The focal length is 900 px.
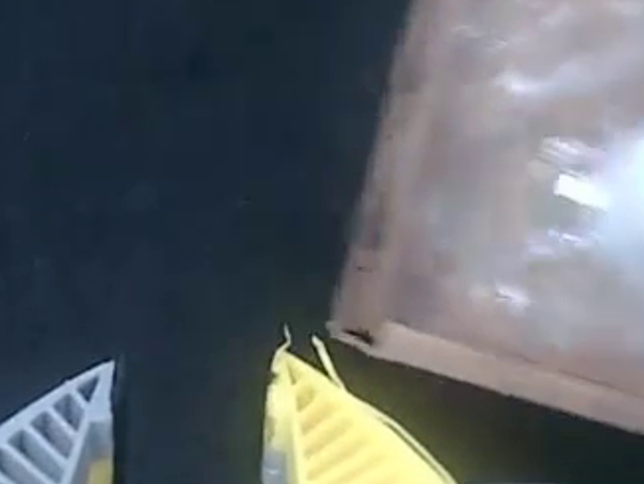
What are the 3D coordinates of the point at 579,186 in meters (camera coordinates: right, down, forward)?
(0.063, -0.014, 0.232)

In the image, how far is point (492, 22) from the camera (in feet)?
0.764

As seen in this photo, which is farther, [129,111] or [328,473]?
[129,111]

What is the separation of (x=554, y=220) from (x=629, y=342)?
0.116 ft

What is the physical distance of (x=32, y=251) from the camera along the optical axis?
21.2 cm

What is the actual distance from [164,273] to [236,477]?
0.173 ft

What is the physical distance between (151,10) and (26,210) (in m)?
0.058

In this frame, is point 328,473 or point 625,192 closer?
point 328,473

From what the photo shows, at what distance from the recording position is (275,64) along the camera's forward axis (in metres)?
0.226

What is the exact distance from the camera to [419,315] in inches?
8.84

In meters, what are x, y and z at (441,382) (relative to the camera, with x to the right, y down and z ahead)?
(0.029, 0.035, 0.227)

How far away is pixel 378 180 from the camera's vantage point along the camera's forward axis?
225 mm

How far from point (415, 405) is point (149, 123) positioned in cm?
9.6

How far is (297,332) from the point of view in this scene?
222mm

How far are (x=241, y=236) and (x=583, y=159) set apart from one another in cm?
8.7

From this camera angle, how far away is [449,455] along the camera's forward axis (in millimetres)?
227

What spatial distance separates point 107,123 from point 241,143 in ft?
0.110

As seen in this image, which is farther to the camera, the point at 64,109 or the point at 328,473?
the point at 64,109

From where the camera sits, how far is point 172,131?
0.721 ft

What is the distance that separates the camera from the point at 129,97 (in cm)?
21.9

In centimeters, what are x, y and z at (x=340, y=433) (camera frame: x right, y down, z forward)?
(0.2, 2.5, 11.8)
